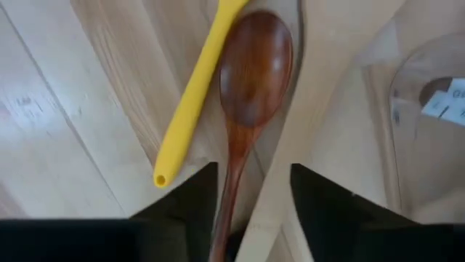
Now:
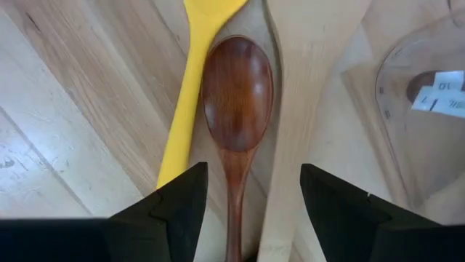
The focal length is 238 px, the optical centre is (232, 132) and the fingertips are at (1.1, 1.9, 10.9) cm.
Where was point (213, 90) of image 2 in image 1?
[232, 60]
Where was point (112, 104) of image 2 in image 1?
[130, 60]
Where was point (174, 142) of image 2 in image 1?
[185, 107]
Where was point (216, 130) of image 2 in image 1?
[227, 101]
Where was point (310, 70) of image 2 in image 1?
[332, 57]
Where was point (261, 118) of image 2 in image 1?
[274, 96]
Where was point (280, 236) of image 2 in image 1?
[270, 217]
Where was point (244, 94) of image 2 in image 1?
[261, 69]
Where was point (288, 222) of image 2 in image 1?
[280, 204]
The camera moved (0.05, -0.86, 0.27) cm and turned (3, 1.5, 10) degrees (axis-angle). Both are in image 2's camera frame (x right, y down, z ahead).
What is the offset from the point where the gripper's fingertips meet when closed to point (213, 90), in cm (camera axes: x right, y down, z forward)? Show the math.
In image 1: (232, 60)
Lens distortion: small
Without the rotation = (232, 60) rotated by (-3, -1.5, -10) degrees = (215, 75)
Shift in y = 75 - 90 = -15 px
Pixels from centre = 75 - 132 = -57 px
Depth = (focal length * move down - pixels from centre * move ahead) / shift = (238 * (-0.86) - (-57) * 0.27) / (-15) = (-204.68 - (-15.39)) / (-15) = -189.29 / (-15) = 12.6 cm
Right of the camera = (x - centre x) * depth / focal length = (213 - 232) * 12.6 / 238 = -1.0 cm
Down from the camera = (y - centre y) * depth / focal length = (90 - 132) * 12.6 / 238 = -2.2 cm
From the fingertips = (right, down, depth) - fingertips = (-1.0, -2.2, 12.6) - (1.1, 1.9, 10.9) = (-2.1, -4.1, 1.7) cm
Between the fingers? no
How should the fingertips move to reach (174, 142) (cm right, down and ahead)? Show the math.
In image 1: (185, 107)
Lens distortion: small, but the point shifts too little to triangulate reliably
Depth: about 14.8 cm
Right of the camera = (x - centre x) * depth / focal length = (174 - 232) * 14.8 / 238 = -3.6 cm
Down from the camera = (y - centre y) * depth / focal length = (142 - 132) * 14.8 / 238 = 0.6 cm
From the fingertips = (right, down, depth) - fingertips = (-3.6, 0.6, 14.8) - (1.1, 1.9, 10.9) = (-4.7, -1.3, 3.9) cm
Between the fingers? no
